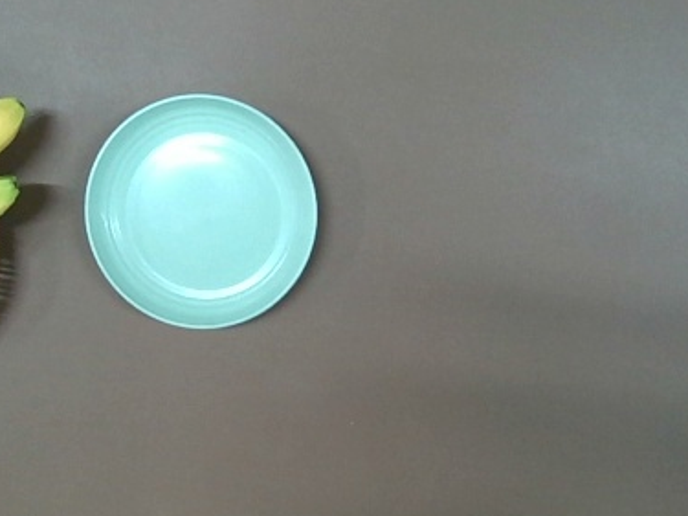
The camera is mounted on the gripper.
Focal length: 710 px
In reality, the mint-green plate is 0.198 m wide.
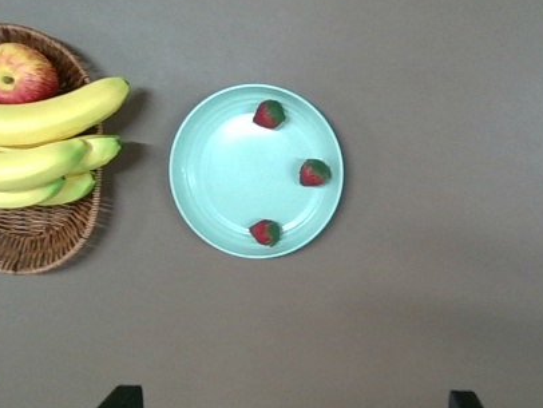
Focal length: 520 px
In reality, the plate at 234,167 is 0.199 m wide.
